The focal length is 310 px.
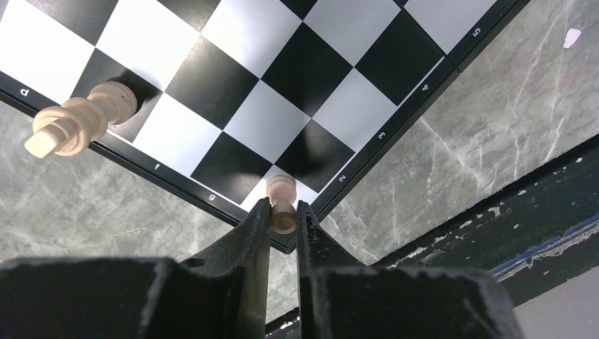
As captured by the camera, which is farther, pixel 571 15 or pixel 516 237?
pixel 516 237

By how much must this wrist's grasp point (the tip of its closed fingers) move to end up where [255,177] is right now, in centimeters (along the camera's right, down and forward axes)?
(-1.7, -1.4, 1.6)

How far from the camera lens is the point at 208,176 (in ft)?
0.532

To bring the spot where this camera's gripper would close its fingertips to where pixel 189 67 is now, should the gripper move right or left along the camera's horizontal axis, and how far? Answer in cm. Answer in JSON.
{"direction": "left", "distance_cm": 4.3}

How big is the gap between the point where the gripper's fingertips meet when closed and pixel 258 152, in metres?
0.032

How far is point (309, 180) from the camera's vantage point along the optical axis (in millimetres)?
170

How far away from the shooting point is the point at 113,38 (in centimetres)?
12.8

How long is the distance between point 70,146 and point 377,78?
0.129 m

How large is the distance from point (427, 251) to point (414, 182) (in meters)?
0.063

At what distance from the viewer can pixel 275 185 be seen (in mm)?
166

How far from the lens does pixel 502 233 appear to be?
0.742ft

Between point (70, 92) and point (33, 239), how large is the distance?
0.111 meters

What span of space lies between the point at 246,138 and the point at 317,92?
42 mm

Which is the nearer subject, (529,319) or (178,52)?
(178,52)

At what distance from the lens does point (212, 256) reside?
0.080 m

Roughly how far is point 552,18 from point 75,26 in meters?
0.231

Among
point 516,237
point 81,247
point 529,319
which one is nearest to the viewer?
point 81,247

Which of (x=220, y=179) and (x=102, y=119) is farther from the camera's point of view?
(x=220, y=179)

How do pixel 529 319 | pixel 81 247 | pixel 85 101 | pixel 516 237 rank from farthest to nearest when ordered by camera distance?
1. pixel 529 319
2. pixel 516 237
3. pixel 81 247
4. pixel 85 101

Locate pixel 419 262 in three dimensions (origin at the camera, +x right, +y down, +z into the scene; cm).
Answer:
(9.2, 6.9, 23.1)

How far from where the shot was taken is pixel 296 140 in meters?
0.159

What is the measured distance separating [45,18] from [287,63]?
0.100m

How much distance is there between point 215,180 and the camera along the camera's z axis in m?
0.164

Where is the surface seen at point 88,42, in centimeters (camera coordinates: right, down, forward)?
(-8.9, -5.4, 12.8)

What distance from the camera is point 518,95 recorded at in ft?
0.585

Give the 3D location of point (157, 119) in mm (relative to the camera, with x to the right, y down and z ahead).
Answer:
(-68, -25, 145)

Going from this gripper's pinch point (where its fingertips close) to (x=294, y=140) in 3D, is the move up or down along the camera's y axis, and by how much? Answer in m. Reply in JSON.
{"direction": "up", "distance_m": 0.033}
